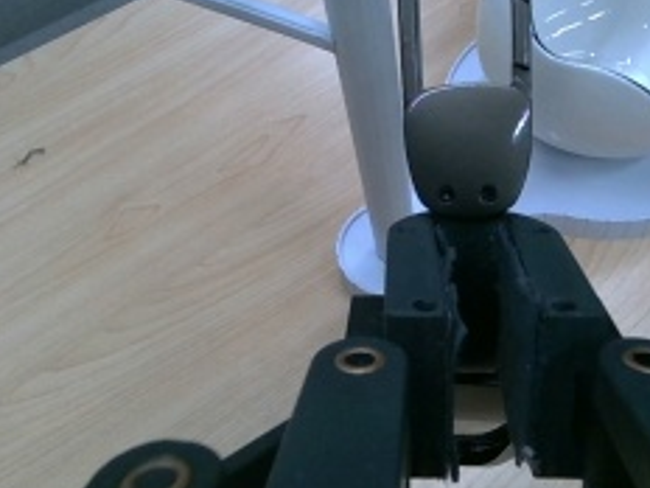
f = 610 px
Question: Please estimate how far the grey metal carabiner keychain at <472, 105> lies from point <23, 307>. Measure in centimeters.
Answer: 28.9

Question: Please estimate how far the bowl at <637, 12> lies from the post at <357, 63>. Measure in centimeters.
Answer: 20.6

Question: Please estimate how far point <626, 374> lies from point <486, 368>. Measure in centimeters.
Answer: 3.7

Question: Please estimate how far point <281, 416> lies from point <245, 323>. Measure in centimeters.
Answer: 5.0

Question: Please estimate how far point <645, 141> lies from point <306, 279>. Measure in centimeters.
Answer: 17.1

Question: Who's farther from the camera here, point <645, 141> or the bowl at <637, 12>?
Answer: bowl at <637, 12>

